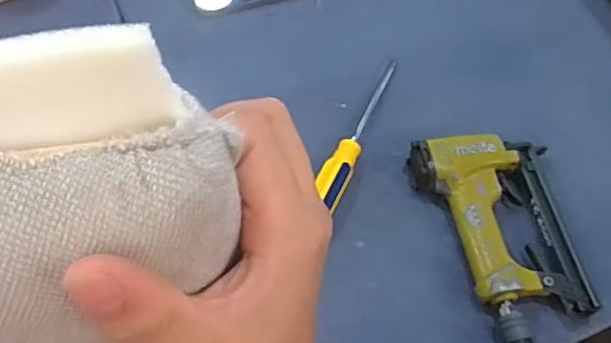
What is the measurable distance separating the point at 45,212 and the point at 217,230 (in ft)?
0.18

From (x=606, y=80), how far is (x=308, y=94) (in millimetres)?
342

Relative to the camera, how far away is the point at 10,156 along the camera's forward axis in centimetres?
17.6

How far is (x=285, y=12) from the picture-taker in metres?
0.78

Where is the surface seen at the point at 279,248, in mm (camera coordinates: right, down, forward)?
(-10, 28, 221)

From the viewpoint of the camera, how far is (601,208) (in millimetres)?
617

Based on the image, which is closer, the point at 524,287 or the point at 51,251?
the point at 51,251

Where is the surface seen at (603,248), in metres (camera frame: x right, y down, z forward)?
(0.299, 0.077, 0.600)

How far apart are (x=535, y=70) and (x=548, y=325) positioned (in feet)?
1.01

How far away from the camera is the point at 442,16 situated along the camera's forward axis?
2.484 ft

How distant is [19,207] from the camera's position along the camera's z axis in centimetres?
17.0

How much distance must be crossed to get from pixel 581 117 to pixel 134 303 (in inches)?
24.17

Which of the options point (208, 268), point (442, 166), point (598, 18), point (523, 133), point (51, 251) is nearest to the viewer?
point (51, 251)

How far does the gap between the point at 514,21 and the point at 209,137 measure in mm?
658

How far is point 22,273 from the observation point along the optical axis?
17.3cm

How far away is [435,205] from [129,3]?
476 millimetres

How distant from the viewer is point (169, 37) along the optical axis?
28.93 inches

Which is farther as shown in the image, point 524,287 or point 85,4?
point 85,4

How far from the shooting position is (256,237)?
0.734 feet

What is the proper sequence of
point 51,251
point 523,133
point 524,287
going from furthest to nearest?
point 523,133
point 524,287
point 51,251

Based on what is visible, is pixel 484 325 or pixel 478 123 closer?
pixel 484 325

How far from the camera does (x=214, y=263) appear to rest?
0.716ft

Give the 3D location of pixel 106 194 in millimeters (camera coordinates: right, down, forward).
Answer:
(-58, 7, 176)
